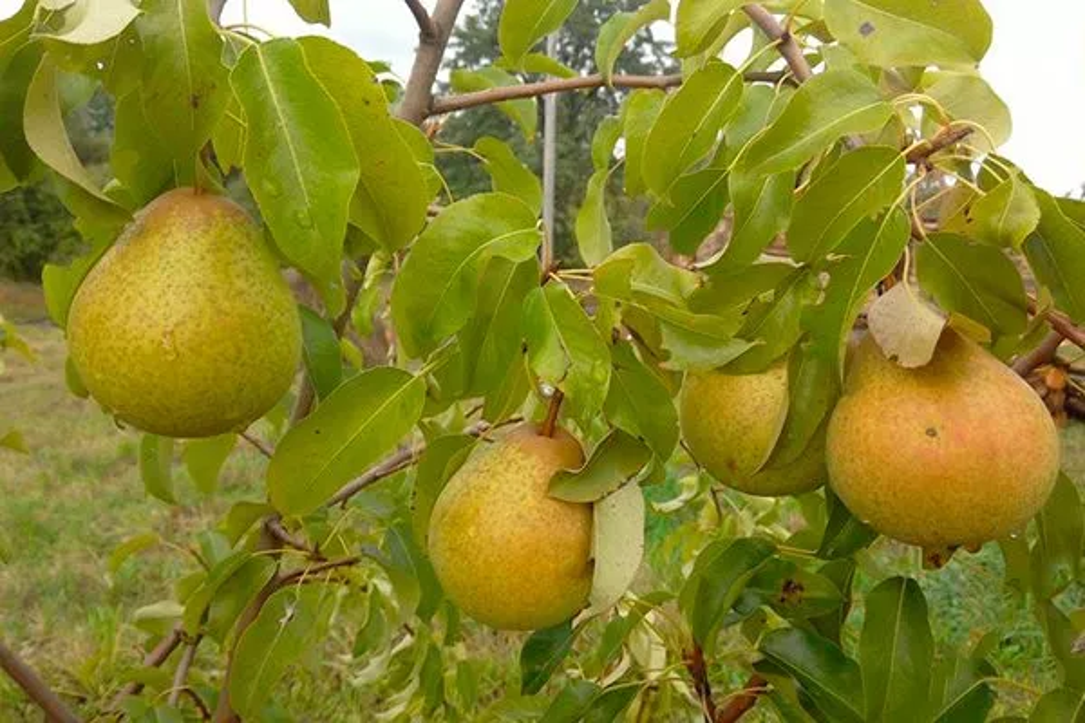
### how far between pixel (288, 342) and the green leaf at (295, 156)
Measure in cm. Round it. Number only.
8

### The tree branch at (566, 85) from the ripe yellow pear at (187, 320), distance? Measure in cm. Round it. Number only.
28

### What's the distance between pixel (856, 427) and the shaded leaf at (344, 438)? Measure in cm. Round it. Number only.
19

